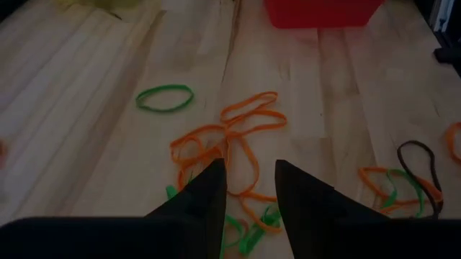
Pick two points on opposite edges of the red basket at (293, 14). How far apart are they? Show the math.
Actual size ~ 16.8 cm
Opposite edges: (269, 14), (372, 14)
Size in pixels = 372 - 269 = 103 px
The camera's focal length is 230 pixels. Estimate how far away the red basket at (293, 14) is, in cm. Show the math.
Distance from the camera = focal length * actual size / size in pixels = 230 * 16.8 / 103 = 37.5 cm
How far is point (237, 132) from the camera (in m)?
0.267
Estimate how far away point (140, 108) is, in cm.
28.9
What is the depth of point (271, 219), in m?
0.215
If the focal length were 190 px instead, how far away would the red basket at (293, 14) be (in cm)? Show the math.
Distance from the camera = focal length * actual size / size in pixels = 190 * 16.8 / 103 = 31.0 cm
